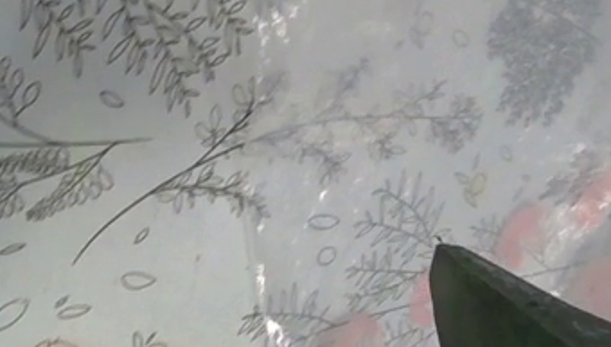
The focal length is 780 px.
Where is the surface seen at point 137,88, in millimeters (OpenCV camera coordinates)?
(-35, -17, 157)

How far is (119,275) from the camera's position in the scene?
0.17m

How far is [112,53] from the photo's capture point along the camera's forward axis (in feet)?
0.49

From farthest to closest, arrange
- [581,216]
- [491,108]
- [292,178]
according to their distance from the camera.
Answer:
[581,216] → [491,108] → [292,178]

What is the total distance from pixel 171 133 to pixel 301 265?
0.06m

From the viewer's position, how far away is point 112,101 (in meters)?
0.15

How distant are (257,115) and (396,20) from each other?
0.05m

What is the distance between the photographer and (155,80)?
159mm

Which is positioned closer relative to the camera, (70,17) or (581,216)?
(70,17)

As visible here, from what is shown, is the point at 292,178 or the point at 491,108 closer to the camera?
the point at 292,178

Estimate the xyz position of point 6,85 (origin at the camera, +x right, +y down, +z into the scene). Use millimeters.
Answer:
(-56, -16, 138)

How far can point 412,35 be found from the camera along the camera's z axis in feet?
0.67

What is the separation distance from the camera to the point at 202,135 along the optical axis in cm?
17.2

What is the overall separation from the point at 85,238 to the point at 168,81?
38 millimetres

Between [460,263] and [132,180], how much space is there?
0.07 metres

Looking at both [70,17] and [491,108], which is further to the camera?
[491,108]

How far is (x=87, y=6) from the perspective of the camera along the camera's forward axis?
0.470ft

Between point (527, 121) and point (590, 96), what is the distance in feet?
0.11

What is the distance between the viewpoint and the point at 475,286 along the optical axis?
0.13 m

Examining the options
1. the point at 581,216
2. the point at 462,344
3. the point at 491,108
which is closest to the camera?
the point at 462,344

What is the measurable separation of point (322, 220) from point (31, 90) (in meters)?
0.09

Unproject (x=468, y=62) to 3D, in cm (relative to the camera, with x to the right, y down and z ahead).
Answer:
(4.5, -3.2, 22.5)

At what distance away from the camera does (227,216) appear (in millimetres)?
186
